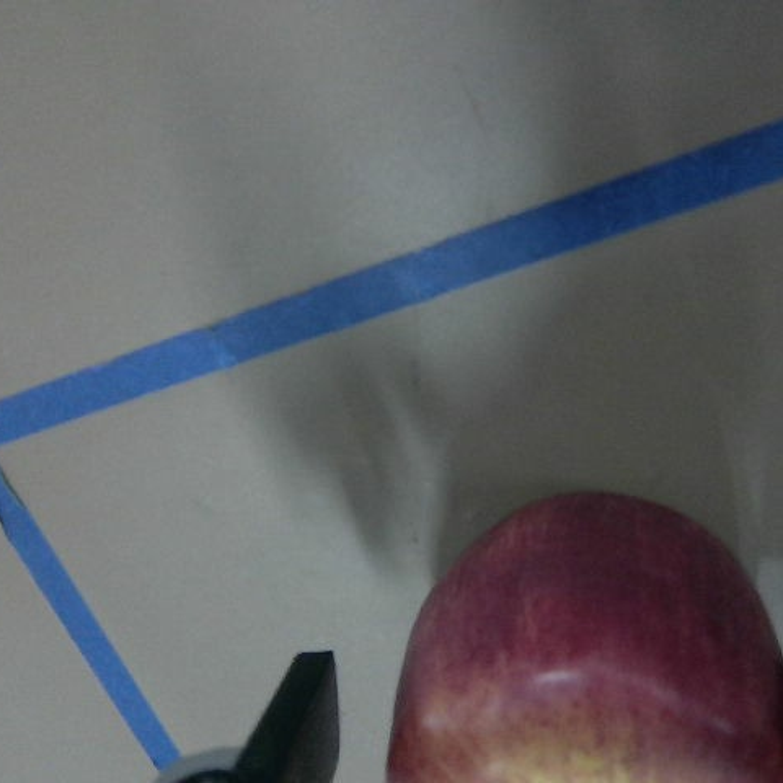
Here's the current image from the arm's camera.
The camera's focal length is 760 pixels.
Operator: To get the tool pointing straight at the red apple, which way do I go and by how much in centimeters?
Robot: 0.3cm right; 1.9cm up.
